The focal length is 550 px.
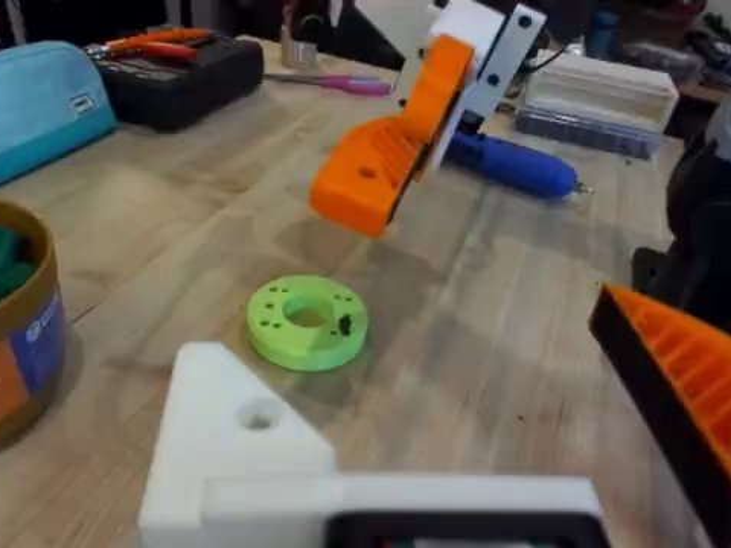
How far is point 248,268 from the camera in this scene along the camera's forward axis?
18.27 inches

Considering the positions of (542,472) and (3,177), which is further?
(3,177)

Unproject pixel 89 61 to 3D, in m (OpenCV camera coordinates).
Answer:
(-0.302, -0.232, 0.593)

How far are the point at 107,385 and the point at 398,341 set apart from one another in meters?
0.203

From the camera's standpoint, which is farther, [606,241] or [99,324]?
[606,241]

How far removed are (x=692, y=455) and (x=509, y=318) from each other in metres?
0.337

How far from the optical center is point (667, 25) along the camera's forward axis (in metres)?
1.892

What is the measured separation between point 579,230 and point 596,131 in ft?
0.827

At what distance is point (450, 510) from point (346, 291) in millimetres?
342

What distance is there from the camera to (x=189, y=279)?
0.442 metres

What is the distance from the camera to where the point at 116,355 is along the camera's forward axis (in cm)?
36.6

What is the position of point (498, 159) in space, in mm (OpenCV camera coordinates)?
(151, -131, 641)

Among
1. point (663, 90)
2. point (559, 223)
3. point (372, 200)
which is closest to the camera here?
point (372, 200)

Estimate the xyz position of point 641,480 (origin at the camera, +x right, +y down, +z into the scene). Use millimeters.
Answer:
(168, 126, 346)

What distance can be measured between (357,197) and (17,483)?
235mm

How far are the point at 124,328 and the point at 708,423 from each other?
1.189 feet

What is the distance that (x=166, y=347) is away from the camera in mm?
378

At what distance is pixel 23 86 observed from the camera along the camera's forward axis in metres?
0.527

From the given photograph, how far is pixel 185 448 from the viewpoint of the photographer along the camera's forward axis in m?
0.102

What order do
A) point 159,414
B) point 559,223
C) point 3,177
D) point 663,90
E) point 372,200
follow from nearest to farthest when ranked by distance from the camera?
point 372,200 → point 159,414 → point 3,177 → point 559,223 → point 663,90

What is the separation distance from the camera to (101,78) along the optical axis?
0.609 meters

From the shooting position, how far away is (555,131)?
79.0 centimetres

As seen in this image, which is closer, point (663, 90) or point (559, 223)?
point (559, 223)
